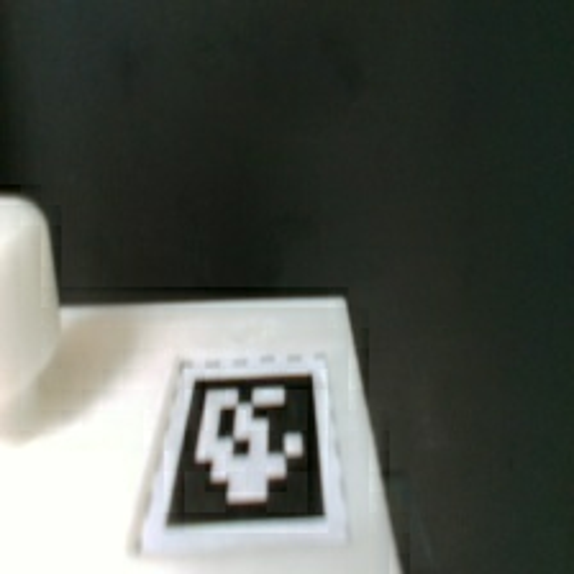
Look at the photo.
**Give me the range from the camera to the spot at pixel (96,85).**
From where the picture was taken, the spot at pixel (96,85) is about 4.8 inches away.

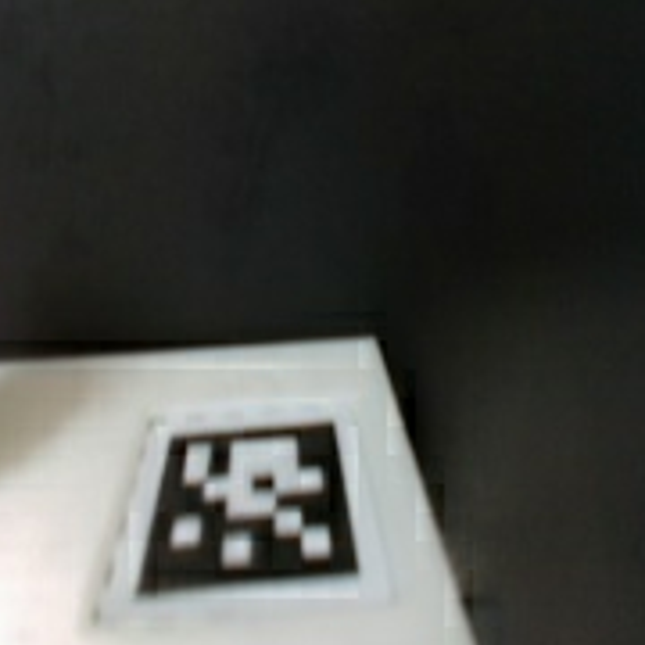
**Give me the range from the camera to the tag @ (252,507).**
From where the picture was taken, the tag @ (252,507) is about 2.2 inches away.

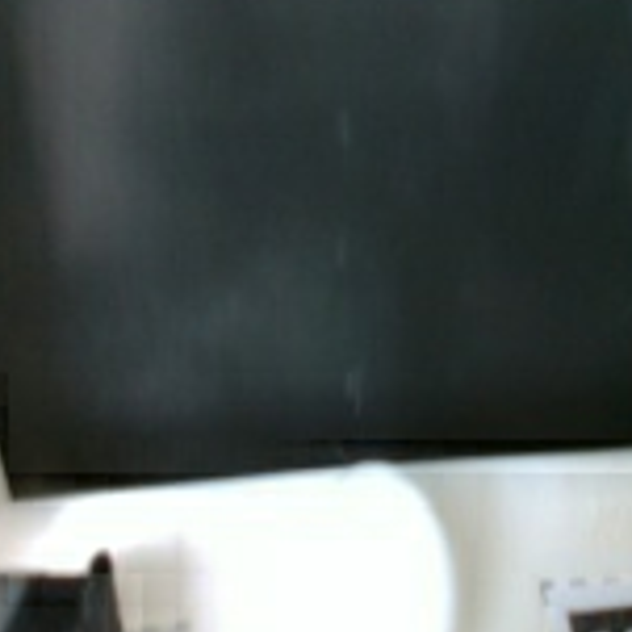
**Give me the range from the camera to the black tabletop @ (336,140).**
From where the picture was taken, the black tabletop @ (336,140) is about 3.3 inches away.

